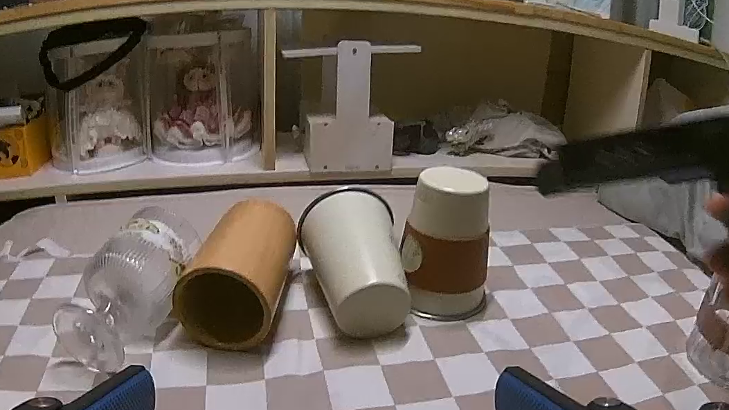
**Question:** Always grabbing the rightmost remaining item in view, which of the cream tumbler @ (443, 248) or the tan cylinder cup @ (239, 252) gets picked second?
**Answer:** The tan cylinder cup.

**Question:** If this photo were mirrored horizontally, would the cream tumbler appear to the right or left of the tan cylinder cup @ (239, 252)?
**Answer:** Left.

